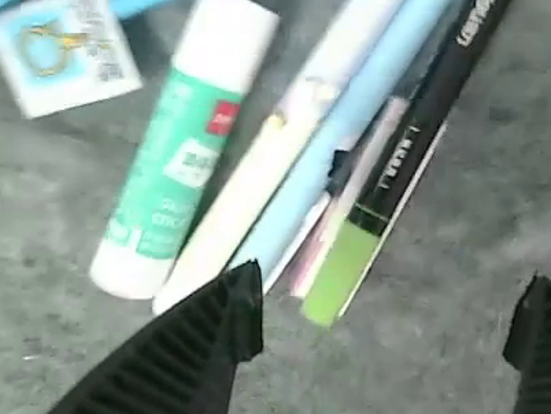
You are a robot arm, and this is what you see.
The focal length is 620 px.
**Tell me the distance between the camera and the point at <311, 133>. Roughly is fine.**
173 mm.

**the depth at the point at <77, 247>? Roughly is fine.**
187 mm.

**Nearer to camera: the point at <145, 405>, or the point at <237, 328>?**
The point at <145, 405>.

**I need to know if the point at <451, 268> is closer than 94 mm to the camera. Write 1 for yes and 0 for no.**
0

